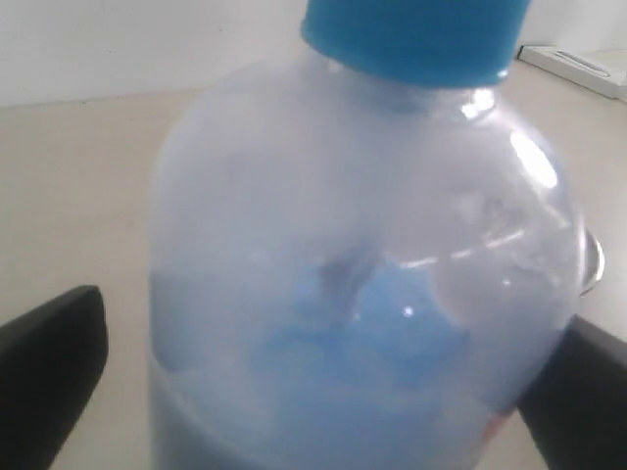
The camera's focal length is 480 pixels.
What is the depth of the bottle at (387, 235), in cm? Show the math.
Physical span ≈ 34.2 cm
Edge pixels: (150, 235), (583, 235)
Span in pixels = 583 - 150 = 433 px
Depth = focal length * physical span / span in pixels = 480 * 34.2 / 433 = 37.9 cm
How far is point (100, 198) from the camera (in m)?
0.348
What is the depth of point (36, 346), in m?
0.091
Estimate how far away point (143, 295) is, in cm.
27.8
